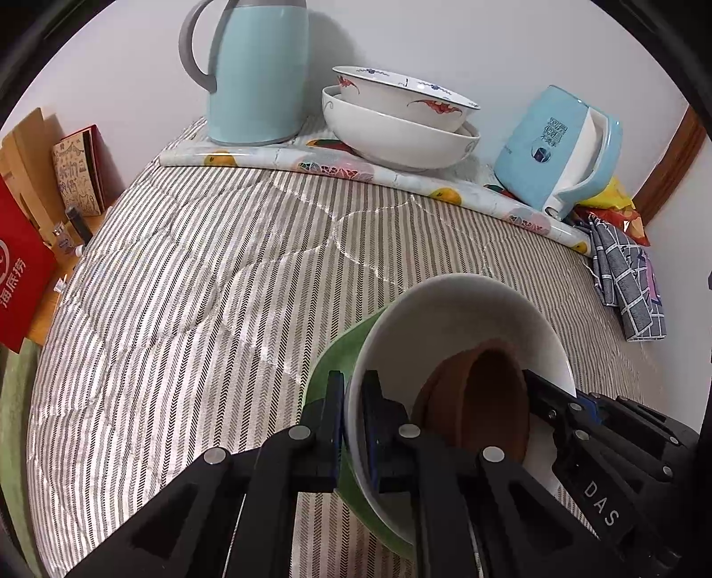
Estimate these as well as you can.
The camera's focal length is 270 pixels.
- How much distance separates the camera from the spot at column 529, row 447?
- Somewhere near 11.2 cm.
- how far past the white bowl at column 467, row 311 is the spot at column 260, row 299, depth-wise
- It's 5.4 cm farther away.
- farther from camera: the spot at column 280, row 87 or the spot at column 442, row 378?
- The spot at column 280, row 87, I'd say.
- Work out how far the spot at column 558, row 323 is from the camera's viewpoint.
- That's 23.0 cm.
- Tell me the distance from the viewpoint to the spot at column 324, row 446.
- The spot at column 324, row 446 sits about 7.4 cm away.
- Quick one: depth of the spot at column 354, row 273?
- The spot at column 354, row 273 sits about 20.8 cm away.
